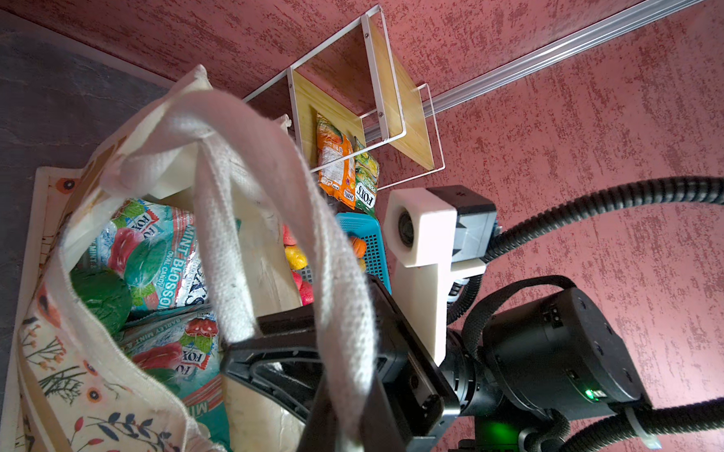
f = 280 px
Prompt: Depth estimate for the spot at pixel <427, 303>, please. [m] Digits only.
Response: 0.149

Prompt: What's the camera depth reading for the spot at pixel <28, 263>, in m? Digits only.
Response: 0.288

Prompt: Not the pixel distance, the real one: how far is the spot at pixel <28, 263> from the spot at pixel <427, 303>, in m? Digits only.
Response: 0.428

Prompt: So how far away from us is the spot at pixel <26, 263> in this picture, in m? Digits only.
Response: 0.287

